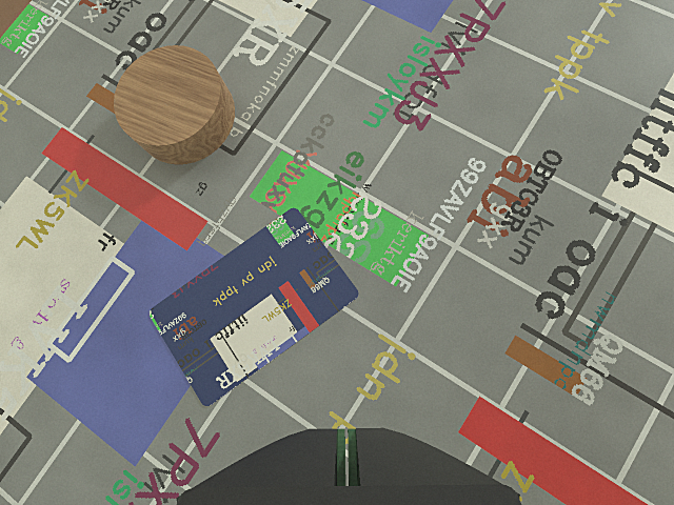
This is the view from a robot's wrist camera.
How far do I need to slide sideways to line up with the cylinder?
A: 3 in right
B: 3 in left

B

which way to nudge the arm for the card, left or right
A: right
B: left

B

Where is the cylinder vertically relative to where my hand is pointing, in the wrist camera image?
A: 4 in down
B: 4 in up

B

How far left or right should I steer the arm to line up with the spot at pixel (669, 309)?
A: 5 in left
B: 5 in right

B

Say whether the spot at pixel (408, 164) is less than 2 in from the pincer tips.
A: Yes
B: No

B

